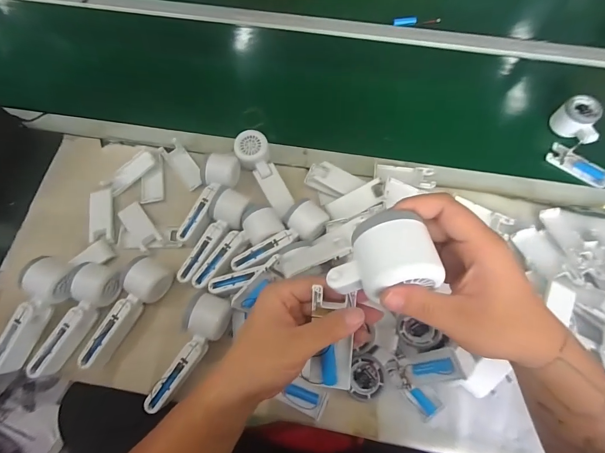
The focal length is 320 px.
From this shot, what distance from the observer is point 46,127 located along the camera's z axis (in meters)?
0.603

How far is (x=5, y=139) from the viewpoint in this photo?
561 millimetres

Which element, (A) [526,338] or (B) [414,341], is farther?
(B) [414,341]

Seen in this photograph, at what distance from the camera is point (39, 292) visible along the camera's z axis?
0.465 meters

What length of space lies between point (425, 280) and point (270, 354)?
138mm

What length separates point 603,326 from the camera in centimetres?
44.8

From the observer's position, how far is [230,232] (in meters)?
0.501

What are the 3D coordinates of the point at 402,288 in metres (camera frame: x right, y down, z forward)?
(0.067, 0.042, 0.215)

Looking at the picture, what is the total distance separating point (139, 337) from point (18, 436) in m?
0.353

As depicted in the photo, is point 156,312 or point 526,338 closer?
point 526,338

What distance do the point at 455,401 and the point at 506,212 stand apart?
31.4 cm

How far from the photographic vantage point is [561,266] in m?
0.483

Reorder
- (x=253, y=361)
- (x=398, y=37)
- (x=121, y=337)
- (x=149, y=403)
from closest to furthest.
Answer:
(x=253, y=361) → (x=149, y=403) → (x=121, y=337) → (x=398, y=37)

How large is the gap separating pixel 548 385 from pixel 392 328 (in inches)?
8.28

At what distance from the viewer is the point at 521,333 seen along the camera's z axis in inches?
8.78

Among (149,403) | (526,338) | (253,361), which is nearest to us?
(526,338)

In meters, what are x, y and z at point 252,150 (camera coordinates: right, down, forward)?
(-0.086, -0.130, 0.545)

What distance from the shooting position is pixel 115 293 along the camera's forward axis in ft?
1.596

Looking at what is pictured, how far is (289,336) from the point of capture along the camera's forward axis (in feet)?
0.882

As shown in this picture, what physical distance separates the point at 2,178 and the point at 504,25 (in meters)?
1.279

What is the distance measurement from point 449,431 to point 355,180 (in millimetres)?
388

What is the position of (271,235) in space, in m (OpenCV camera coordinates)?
(-0.049, 0.015, 0.499)

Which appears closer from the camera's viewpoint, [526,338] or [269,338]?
[526,338]
